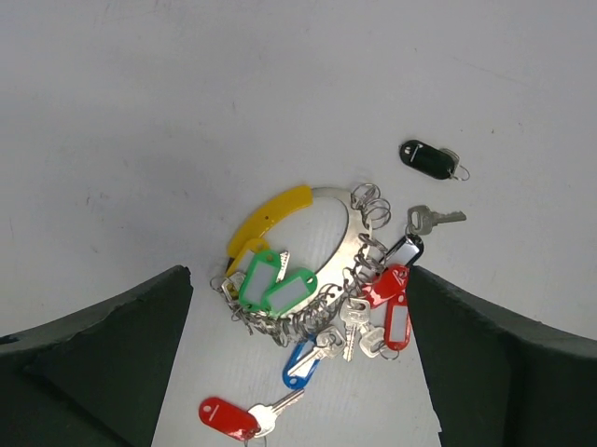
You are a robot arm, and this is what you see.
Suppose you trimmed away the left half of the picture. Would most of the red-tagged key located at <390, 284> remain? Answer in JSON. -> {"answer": "yes"}
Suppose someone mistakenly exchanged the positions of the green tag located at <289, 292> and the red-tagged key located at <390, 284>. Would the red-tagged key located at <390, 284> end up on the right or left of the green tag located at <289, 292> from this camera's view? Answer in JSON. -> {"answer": "left"}
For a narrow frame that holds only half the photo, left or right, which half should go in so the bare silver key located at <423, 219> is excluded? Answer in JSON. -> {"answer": "left"}
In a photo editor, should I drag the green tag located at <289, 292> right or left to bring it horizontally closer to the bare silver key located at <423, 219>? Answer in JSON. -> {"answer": "right"}
